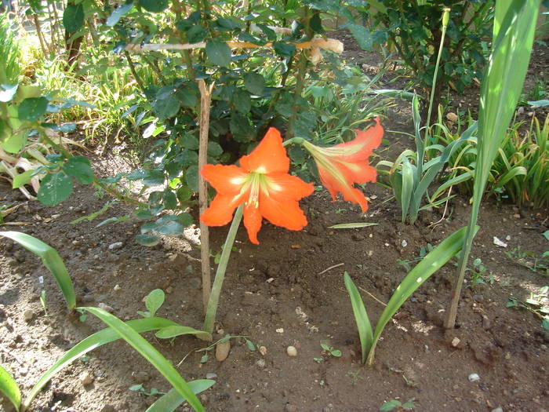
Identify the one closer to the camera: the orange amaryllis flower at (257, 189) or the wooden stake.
the orange amaryllis flower

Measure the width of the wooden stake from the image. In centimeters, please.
1 centimeter

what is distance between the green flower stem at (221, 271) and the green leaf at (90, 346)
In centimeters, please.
20 centimeters

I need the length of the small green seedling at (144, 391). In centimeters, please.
5 centimeters

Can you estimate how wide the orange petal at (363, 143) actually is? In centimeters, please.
4 centimeters

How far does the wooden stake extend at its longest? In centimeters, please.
32 centimeters

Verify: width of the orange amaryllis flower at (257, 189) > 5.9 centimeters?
yes

